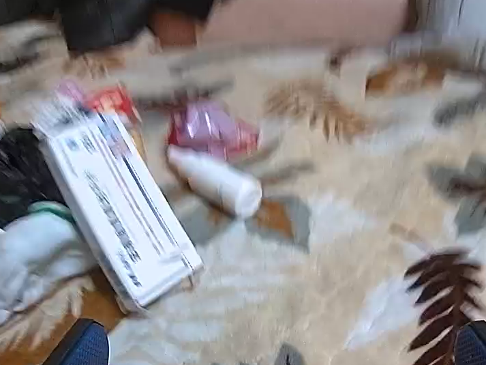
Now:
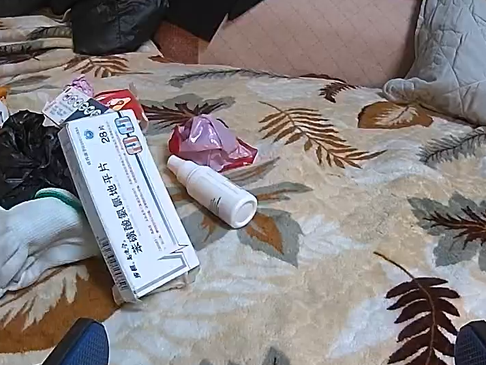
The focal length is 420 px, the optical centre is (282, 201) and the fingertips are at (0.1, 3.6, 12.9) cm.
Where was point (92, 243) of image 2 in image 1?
[90, 255]
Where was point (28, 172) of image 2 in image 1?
[23, 188]
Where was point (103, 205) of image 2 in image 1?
[94, 216]
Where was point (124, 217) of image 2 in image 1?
[117, 225]
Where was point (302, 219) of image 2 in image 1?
[312, 199]
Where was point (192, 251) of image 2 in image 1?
[193, 250]
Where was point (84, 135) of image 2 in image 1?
[68, 146]
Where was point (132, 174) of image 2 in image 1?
[122, 180]
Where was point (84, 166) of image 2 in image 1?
[70, 179]
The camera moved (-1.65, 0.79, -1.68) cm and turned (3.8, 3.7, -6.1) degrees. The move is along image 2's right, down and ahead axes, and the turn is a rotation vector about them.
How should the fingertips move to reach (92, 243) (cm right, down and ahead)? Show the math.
In image 1: (90, 255)
Lens distortion: significant, but it mostly cancels in the depth
Without the rotation = (90, 255) rotated by (-3.8, -3.7, 6.1) degrees = (48, 263)
Shift in x = 48 - 92 = -44 px
Pixels from centre = 48 - 282 = -234 px
Depth = (focal length * move right - pixels from centre * move ahead) / shift = (420 * (-1.65) - (-234) * (-1.68)) / (-44) = (-693 - 393.12) / (-44) = -1086.12 / (-44) = 24.7 cm
Right of the camera ~ -12.1 cm
Down from the camera ~ 2.7 cm
From the fingertips = (right, down, depth) - fingertips = (-12.1, 2.7, 24.7) - (0.1, 3.6, 12.9) = (-12.2, -0.9, 11.8) cm
If I closed now, would that point be between the fingertips? no
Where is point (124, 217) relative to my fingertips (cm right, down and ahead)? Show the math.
In image 1: (117, 225)
Lens distortion: small
Without the rotation = (117, 225) rotated by (-3.8, -3.7, 6.1) degrees = (81, 234)
Shift in x = 81 - 124 = -43 px
Pixels from centre = 81 - 282 = -201 px
Depth = (focal length * move right - pixels from centre * move ahead) / shift = (420 * (-1.65) - (-201) * (-1.68)) / (-43) = (-693 - 337.68) / (-43) = -1030.68 / (-43) = 24.0 cm
Right of the camera ~ -9.5 cm
Down from the camera ~ 1.0 cm
From the fingertips = (right, down, depth) - fingertips = (-9.5, 1.0, 24.0) - (0.1, 3.6, 12.9) = (-9.6, -2.6, 11.1) cm
If I closed now, would that point be between the fingertips? no
